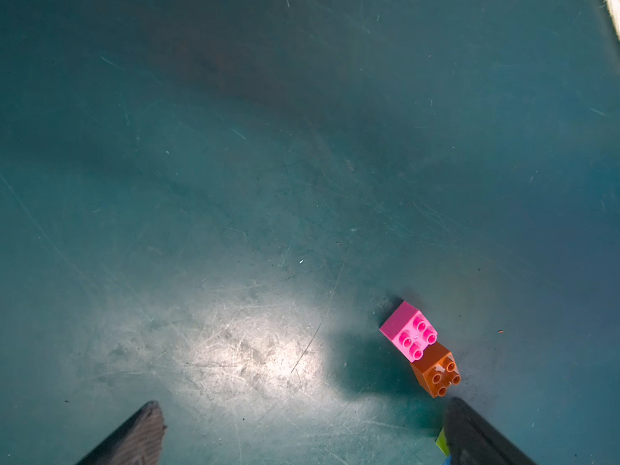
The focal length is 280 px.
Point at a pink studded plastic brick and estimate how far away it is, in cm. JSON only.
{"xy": [407, 327], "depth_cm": 21.8}
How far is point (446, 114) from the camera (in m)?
0.206
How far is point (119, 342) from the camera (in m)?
0.178
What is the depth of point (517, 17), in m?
0.203
